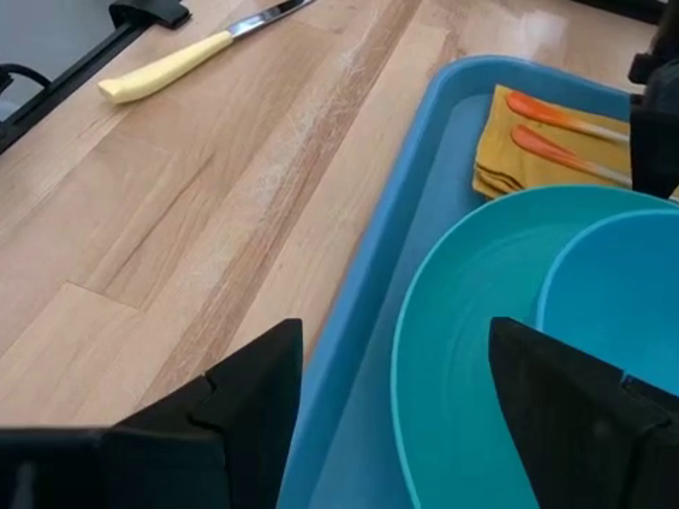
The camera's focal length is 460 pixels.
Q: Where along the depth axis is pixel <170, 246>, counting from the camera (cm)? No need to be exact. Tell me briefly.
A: Roughly 26 centimetres.
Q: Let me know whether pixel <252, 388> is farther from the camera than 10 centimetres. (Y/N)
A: N
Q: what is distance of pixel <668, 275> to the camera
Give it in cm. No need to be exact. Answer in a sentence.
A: It's about 21 centimetres away.
